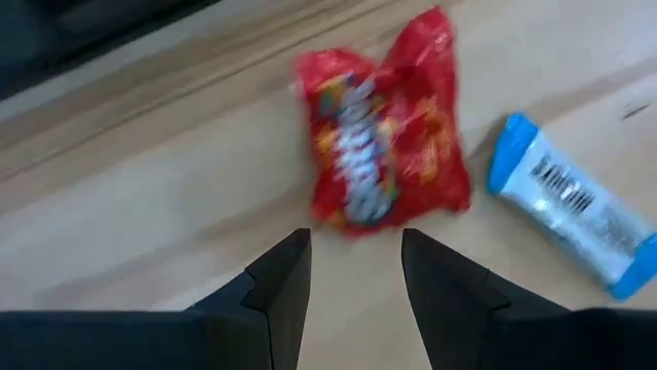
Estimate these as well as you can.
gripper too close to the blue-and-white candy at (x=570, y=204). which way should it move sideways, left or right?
Left.
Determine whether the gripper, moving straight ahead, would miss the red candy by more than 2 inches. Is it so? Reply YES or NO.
NO.
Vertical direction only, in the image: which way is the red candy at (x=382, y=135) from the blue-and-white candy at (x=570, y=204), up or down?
Up.
